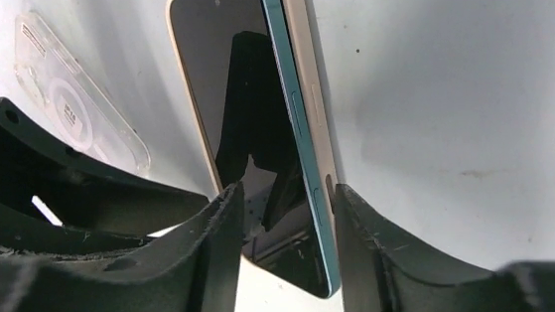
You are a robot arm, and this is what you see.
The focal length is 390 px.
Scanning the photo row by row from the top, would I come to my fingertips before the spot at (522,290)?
yes
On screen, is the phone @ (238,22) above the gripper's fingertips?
yes
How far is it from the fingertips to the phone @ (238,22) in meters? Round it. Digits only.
0.07
